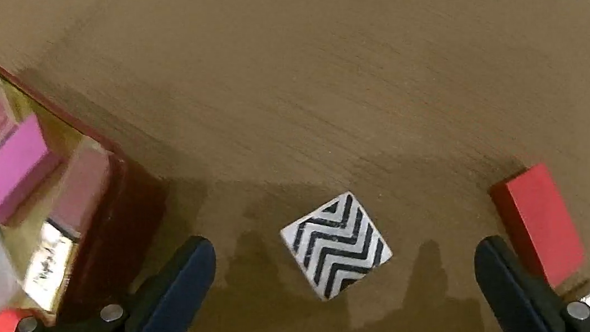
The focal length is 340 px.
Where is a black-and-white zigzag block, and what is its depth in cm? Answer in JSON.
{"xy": [336, 252], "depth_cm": 13.8}
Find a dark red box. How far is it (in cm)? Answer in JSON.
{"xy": [127, 212], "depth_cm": 10.3}
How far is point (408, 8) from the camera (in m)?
0.196
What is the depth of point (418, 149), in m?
0.163
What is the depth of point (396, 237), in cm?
14.7
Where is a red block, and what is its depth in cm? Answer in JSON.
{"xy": [543, 223], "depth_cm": 14.0}
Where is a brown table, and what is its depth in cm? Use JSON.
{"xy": [349, 45], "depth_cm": 17.9}
